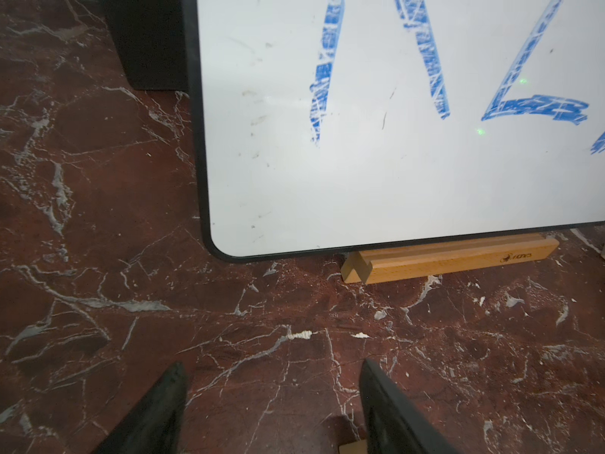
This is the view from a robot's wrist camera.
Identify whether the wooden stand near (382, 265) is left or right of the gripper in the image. Right.
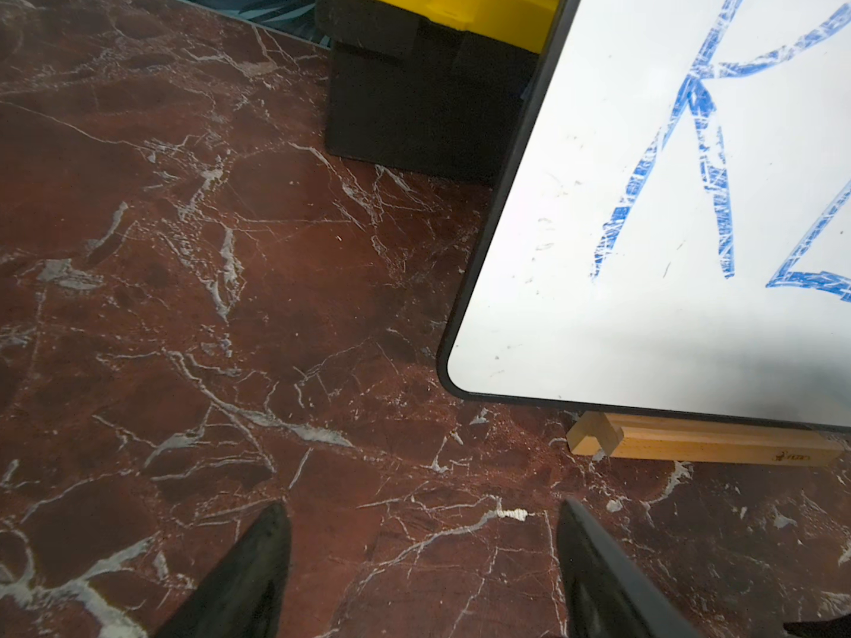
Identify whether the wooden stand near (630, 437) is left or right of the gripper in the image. Right.
